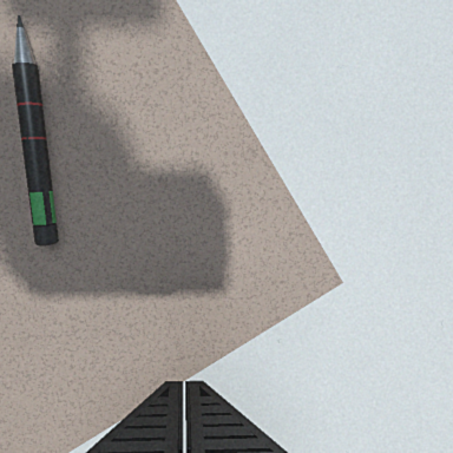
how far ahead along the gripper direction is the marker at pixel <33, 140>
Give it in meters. about 0.060 meters
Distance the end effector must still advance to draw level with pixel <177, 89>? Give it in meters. about 0.074 meters
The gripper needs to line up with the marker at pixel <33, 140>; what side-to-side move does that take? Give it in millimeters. left by 71 millimeters
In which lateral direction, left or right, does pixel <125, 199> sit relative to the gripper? left
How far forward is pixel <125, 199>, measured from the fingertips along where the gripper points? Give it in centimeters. about 7.1 centimeters
